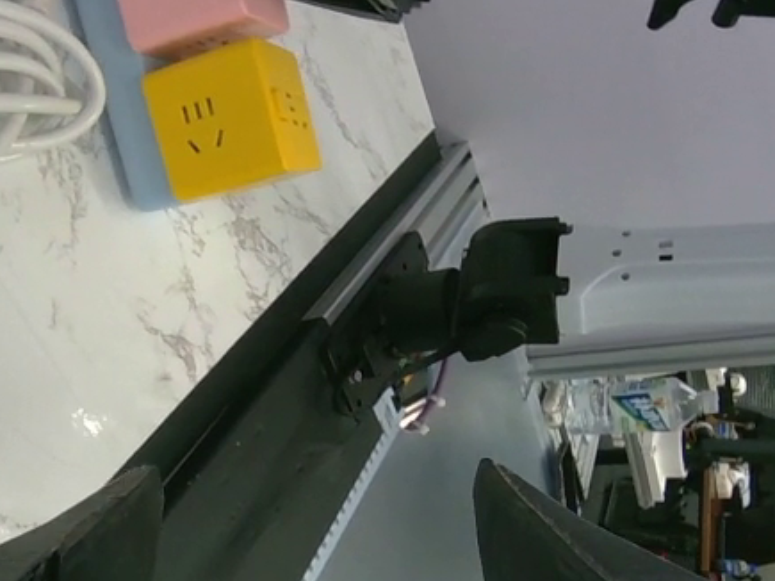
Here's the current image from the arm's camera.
(1) Scanning the image from left to right, would you reach the pink cube at pixel <187, 6> after or before the gripper?
Solution: before
(2) To get the yellow cube at pixel <230, 116> more centred, should the arm rotate the camera a bit left?
Solution: yes
